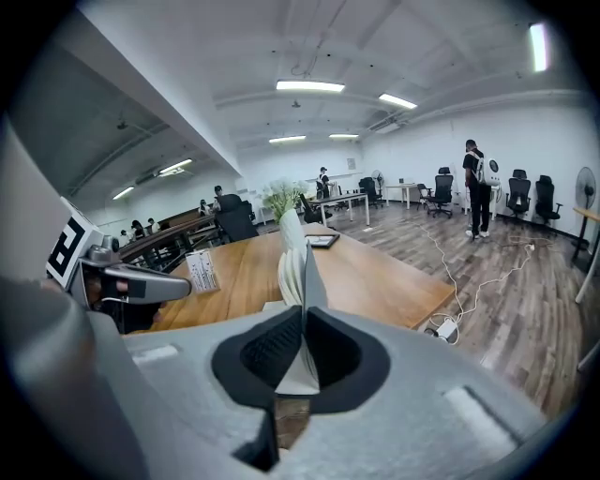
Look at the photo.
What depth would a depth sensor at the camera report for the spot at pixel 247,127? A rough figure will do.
12 feet.
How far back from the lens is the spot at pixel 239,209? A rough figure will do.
5 feet.
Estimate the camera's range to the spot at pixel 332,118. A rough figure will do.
13 feet.
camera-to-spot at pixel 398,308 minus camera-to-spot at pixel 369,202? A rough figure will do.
-16 feet.
